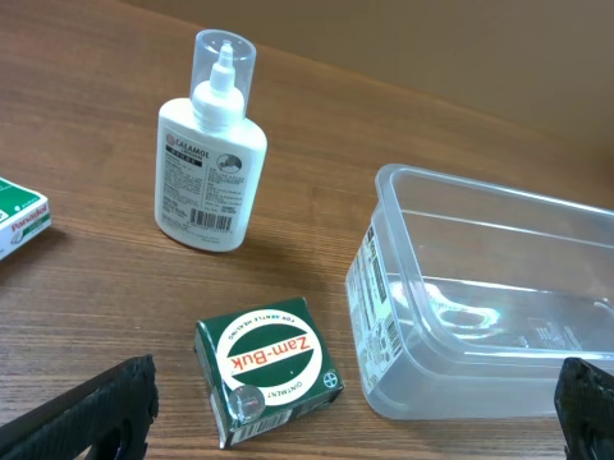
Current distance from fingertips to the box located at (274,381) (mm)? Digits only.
130

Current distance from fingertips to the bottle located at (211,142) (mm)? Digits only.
173

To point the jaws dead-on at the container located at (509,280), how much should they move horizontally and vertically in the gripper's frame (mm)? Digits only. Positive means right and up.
131, -126

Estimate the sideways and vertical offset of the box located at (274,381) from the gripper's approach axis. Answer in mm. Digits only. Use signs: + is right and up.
-43, -89

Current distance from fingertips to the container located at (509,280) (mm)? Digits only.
299

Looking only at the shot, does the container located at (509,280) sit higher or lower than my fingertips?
higher

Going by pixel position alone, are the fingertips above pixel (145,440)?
yes

